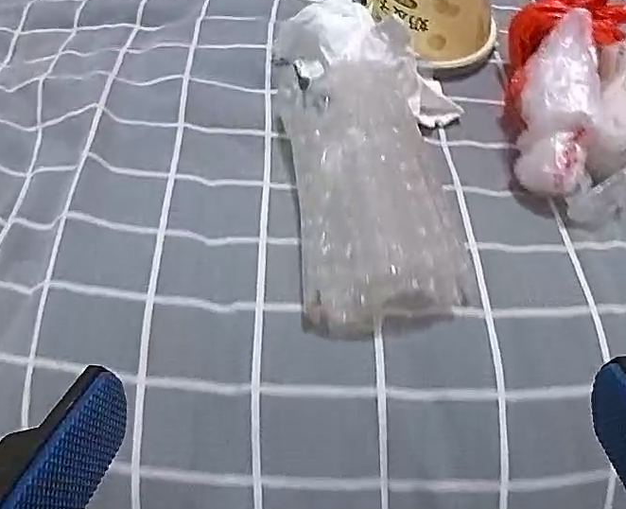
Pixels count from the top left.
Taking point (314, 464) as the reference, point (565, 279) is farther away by 3.4 cm.
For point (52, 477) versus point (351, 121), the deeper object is point (351, 121).
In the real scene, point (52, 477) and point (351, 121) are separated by 21.0 cm, point to point.
